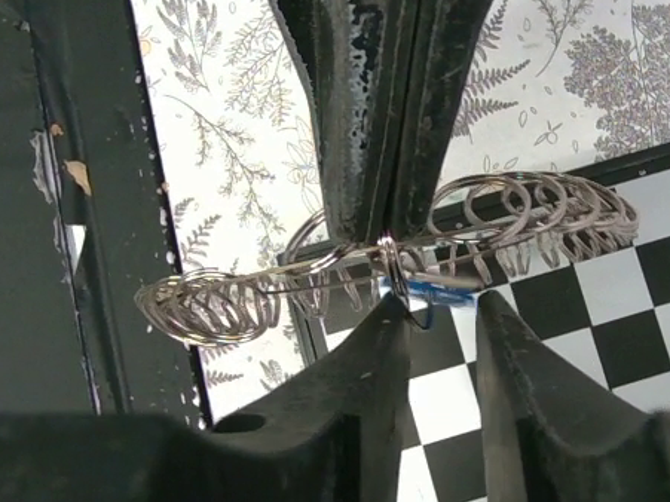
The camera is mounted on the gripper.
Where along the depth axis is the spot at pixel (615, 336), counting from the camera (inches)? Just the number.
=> 13.2
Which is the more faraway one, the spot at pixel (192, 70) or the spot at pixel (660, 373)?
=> spot at pixel (192, 70)
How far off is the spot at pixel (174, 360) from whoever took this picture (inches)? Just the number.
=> 15.7
